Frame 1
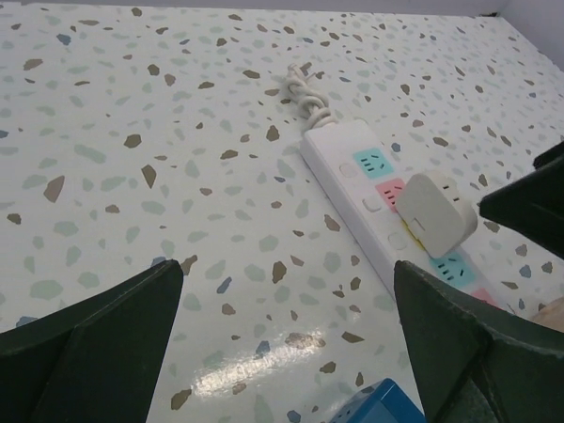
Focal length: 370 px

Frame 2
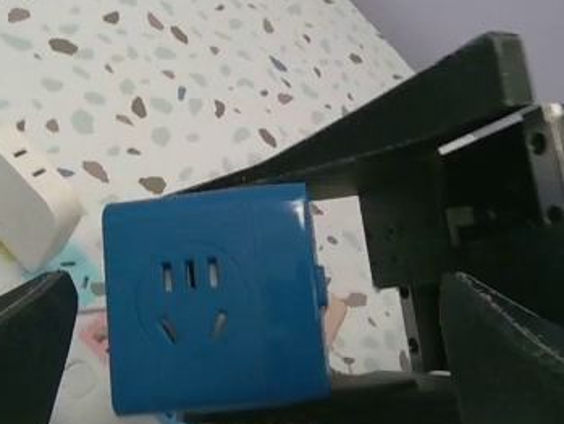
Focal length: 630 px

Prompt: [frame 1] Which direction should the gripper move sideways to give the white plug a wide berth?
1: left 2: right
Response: 1

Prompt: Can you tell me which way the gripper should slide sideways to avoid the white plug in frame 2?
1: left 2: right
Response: 2

